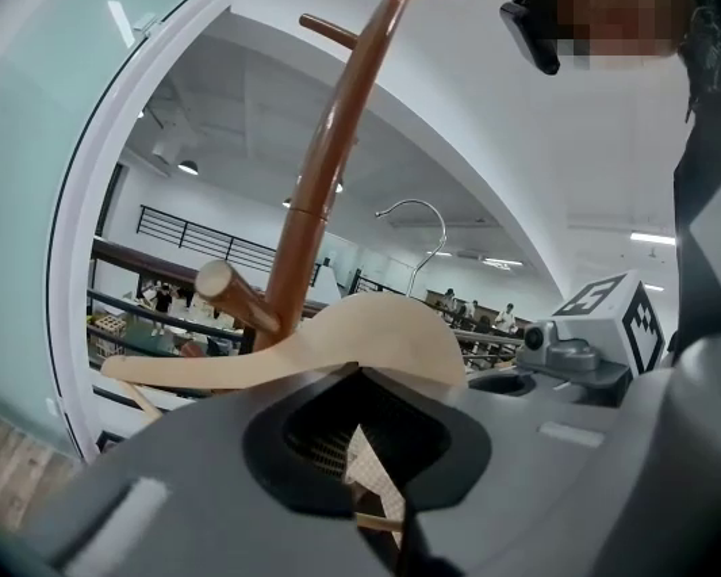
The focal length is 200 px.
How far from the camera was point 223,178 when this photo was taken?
4824 mm

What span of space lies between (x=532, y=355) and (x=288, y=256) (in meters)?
0.208

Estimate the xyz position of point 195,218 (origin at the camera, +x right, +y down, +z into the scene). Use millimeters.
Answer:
(-5190, -2078, 5108)

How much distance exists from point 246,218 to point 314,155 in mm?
7133

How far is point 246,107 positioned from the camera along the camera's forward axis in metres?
2.779

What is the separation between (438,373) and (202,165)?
23.943ft

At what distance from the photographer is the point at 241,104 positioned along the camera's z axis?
2.733m

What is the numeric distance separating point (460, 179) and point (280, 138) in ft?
14.033

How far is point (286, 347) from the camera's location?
112 millimetres

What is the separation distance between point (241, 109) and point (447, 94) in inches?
165.39

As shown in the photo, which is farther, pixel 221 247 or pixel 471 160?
pixel 221 247

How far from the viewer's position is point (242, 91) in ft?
7.743

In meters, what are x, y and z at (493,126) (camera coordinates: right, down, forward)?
(1.248, -1.465, 1.353)

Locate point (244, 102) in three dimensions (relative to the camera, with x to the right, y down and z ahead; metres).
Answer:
(-2.261, -3.534, 2.661)

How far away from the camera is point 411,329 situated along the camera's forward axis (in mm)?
118

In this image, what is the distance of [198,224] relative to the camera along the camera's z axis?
5.195 m

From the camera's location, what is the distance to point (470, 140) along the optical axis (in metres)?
1.206

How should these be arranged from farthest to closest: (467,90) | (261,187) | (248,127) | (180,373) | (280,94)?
(261,187) → (248,127) → (280,94) → (467,90) → (180,373)

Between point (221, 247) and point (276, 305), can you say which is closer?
point (276, 305)

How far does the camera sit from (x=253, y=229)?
6.068 m

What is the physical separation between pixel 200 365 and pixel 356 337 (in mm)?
103

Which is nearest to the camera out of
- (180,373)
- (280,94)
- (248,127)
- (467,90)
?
(180,373)
